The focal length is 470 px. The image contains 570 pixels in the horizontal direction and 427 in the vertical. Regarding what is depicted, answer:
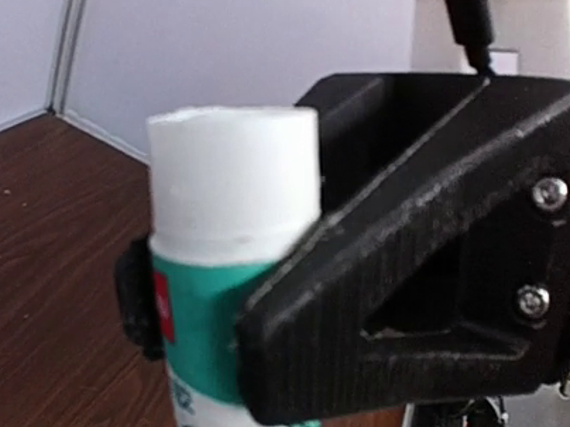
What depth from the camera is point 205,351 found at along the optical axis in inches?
2.04

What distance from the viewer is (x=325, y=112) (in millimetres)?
95

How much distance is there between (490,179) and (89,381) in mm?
420

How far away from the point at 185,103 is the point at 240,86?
0.101 meters

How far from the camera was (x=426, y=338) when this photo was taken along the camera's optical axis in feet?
0.236

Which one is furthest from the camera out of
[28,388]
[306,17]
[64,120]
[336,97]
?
[64,120]

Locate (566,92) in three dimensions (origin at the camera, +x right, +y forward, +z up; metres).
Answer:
(0.051, 0.074, 0.022)

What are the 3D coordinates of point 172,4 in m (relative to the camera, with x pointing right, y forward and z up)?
(-0.167, 0.675, 0.325)

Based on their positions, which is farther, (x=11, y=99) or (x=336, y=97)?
(x=11, y=99)

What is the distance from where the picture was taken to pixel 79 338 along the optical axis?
0.427 m

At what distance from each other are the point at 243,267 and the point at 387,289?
0.020 m

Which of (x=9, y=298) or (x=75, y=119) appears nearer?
(x=9, y=298)

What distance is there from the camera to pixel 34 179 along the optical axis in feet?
1.946

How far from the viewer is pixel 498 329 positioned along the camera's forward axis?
0.086 m

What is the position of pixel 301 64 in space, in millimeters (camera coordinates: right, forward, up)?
(25, 659, 214)

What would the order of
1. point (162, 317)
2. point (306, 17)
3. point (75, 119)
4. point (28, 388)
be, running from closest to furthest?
point (162, 317) < point (28, 388) < point (306, 17) < point (75, 119)

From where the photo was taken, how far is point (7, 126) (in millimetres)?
674

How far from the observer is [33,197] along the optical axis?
56.1 cm

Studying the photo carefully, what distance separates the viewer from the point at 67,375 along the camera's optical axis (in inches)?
15.24

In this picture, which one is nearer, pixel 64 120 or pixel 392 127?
pixel 392 127

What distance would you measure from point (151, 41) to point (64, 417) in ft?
1.895

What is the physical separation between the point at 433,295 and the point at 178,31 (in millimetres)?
683

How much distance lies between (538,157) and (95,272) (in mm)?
510
